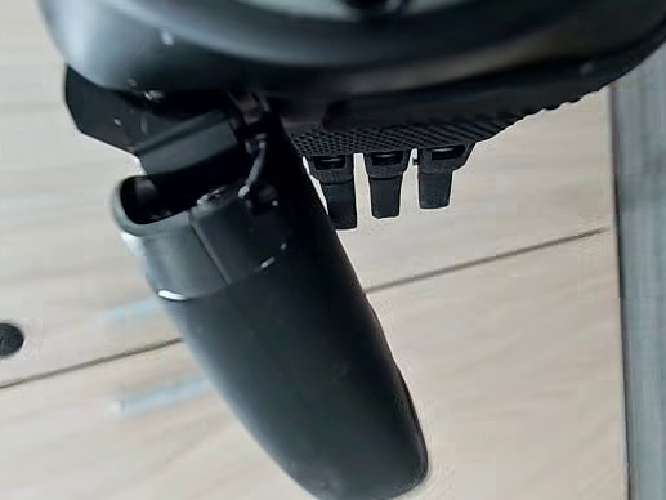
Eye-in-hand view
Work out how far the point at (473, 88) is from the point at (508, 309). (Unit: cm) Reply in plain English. The real-world distance between the point at (473, 88) and the point at (508, 309) is approximately 49.1 cm.
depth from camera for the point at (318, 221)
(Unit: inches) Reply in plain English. Measured from the camera, the point at (318, 221) is 2.4 in away.
